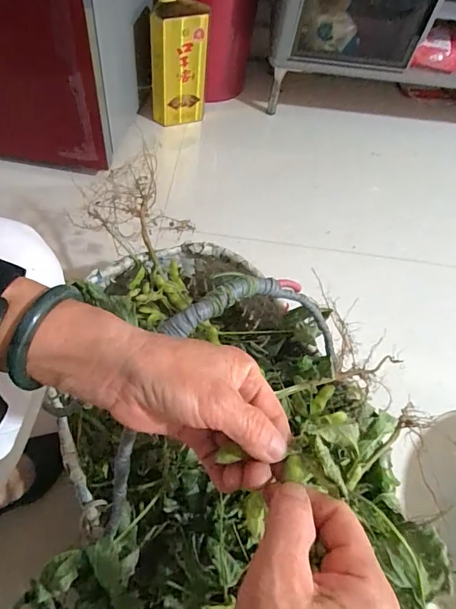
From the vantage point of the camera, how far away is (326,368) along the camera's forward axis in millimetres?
517

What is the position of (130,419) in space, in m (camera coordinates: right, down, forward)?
(-0.059, 0.067, 0.252)

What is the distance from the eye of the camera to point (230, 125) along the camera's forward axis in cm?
118.6

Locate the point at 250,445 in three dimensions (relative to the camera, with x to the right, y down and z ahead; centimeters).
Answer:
(1.1, 7.8, 24.9)

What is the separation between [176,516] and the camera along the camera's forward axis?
49.4 cm

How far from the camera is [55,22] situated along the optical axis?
0.822m

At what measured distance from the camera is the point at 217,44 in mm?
1102

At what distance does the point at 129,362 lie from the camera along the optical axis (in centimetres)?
23.8

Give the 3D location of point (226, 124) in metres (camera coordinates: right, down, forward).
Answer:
(-0.010, -0.526, 1.184)

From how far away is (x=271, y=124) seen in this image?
1.194 m

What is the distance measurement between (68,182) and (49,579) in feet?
2.638

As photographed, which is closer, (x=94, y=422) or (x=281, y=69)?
(x=94, y=422)

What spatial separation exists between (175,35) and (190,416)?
965 mm

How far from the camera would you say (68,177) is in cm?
95.2

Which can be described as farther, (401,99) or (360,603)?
(401,99)

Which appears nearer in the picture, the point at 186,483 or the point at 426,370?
the point at 186,483

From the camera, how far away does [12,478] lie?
56.9cm

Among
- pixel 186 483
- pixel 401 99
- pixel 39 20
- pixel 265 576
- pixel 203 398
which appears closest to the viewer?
pixel 265 576

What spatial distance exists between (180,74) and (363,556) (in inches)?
41.78

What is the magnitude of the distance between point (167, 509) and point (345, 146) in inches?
38.66

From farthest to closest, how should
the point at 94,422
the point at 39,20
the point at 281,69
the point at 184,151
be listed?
the point at 184,151 > the point at 281,69 > the point at 39,20 > the point at 94,422

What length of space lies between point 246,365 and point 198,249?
436 millimetres

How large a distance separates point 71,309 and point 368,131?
1.129m
